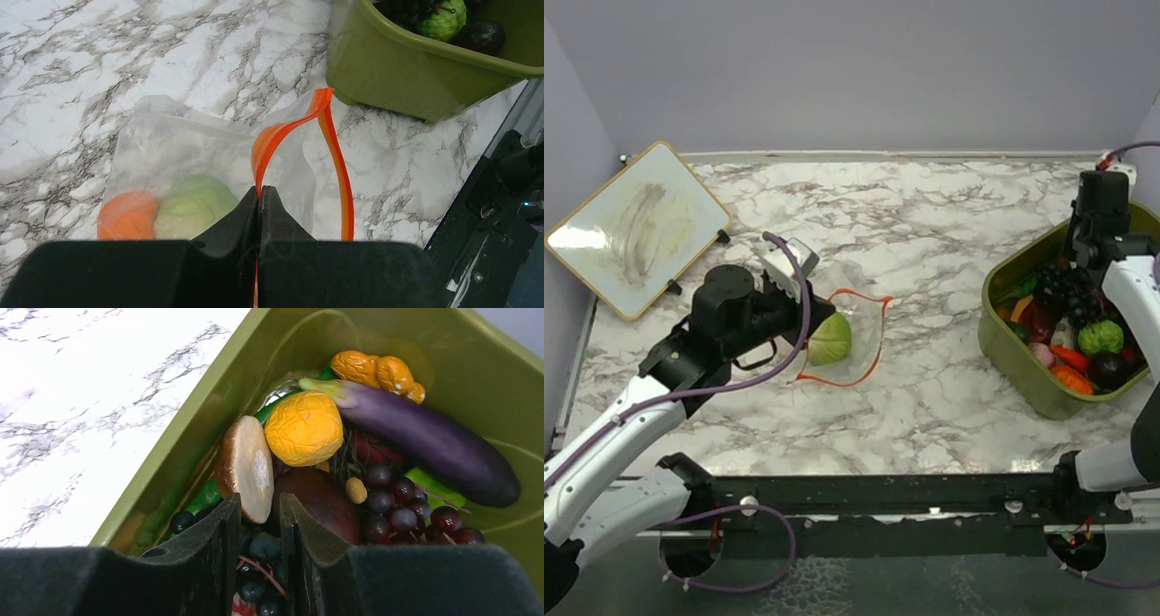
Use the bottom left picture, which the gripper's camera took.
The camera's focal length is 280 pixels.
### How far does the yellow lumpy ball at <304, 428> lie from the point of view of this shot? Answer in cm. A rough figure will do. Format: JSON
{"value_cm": 20}

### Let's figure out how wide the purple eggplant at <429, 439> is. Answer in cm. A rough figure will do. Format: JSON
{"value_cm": 4}

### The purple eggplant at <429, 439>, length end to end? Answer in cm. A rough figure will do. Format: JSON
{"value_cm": 17}

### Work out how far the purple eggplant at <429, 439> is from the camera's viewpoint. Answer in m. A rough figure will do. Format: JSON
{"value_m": 0.22}

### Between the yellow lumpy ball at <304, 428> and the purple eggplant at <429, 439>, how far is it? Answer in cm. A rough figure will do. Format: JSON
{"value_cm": 10}

